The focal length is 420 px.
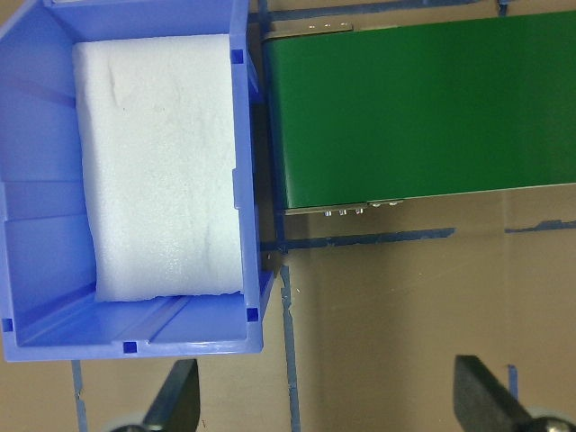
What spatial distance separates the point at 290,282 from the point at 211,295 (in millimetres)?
86

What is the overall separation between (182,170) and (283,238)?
12.8 centimetres

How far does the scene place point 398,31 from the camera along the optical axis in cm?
37.7

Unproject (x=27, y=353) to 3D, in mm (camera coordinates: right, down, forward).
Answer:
(-218, 111, 340)

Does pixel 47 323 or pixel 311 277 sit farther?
pixel 311 277

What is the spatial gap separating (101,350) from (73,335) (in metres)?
0.043

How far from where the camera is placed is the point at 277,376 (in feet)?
1.570

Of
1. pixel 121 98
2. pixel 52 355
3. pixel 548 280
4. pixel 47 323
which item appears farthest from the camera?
pixel 548 280

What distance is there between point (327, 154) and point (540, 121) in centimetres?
19.4

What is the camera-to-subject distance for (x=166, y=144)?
1.406ft

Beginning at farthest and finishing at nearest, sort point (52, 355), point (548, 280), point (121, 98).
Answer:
point (548, 280) → point (121, 98) → point (52, 355)

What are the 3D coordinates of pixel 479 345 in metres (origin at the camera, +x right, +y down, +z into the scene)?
(0.205, 0.144, 0.469)

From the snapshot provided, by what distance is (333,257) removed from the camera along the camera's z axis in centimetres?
45.6

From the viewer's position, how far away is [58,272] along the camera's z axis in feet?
1.303

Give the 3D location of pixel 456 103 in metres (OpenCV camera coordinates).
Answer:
(0.146, -0.102, 0.382)

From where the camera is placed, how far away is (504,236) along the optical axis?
448mm

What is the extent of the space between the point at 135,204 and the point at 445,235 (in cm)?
32.7

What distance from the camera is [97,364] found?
481mm

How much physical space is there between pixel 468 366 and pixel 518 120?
31.1 centimetres

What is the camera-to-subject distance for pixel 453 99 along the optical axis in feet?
1.252

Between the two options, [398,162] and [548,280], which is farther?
[548,280]

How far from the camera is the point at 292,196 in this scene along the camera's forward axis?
0.396m

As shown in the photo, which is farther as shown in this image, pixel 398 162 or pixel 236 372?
pixel 236 372
